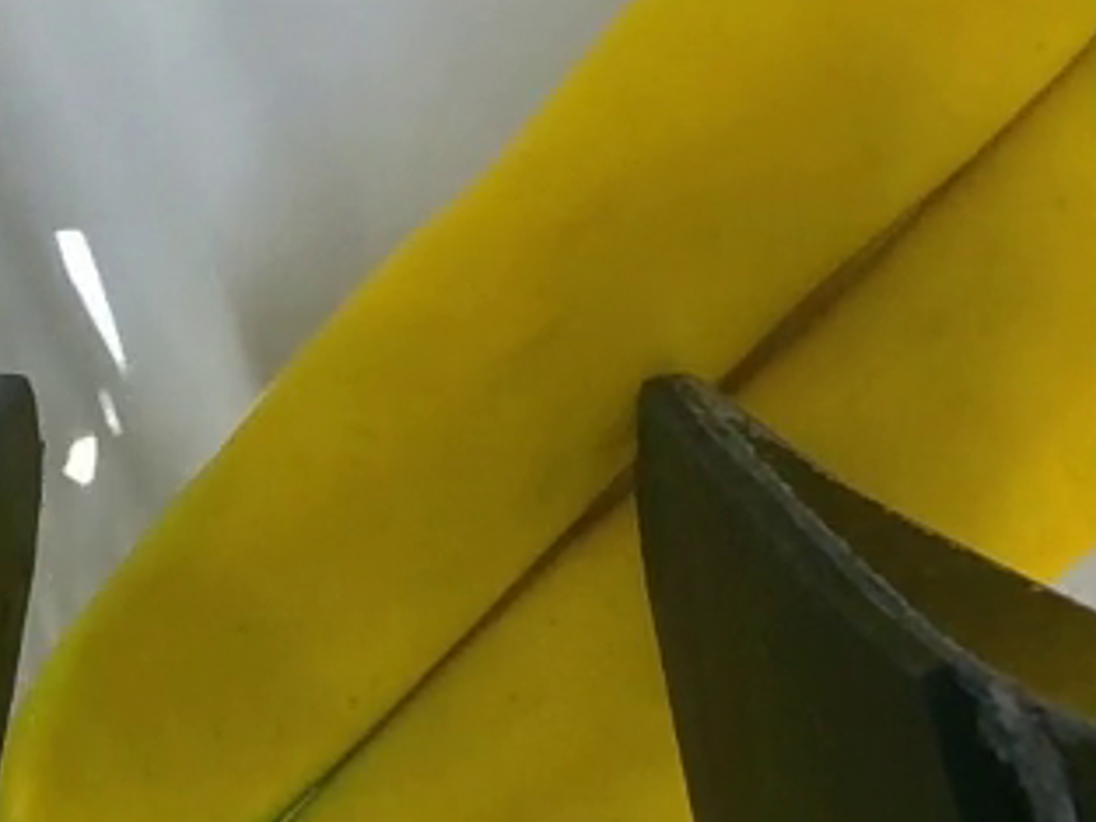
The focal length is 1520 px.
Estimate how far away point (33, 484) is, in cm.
14.4
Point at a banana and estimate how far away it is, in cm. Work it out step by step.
Location: (870, 8)
Edge pixels: (550, 97), (765, 327)
Size in pixels = √((765 - 550)² + (327 - 97)²) = 315 px
Actual size ≈ 2.9 cm
Depth = focal length × actual size / size in pixels = 1520 × 2.9 / 315 = 14.0 cm
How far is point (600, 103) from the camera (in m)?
0.140
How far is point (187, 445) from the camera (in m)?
0.189
